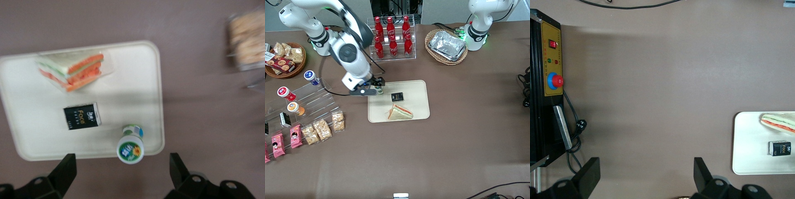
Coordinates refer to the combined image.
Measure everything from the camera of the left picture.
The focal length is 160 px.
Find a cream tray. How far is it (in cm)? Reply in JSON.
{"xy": [33, 124], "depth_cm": 40.4}
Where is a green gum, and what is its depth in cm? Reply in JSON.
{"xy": [130, 148], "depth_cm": 30.7}
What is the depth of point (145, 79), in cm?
36.1
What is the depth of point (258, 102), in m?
0.36
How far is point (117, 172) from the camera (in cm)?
42.5
